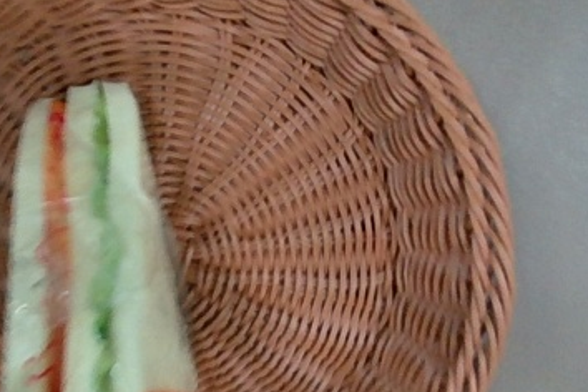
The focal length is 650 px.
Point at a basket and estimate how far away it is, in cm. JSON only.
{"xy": [394, 171], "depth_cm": 27.8}
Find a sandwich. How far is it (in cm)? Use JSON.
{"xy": [90, 281], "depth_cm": 22.3}
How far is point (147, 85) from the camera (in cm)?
28.3
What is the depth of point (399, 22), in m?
0.23
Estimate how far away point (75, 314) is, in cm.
21.7
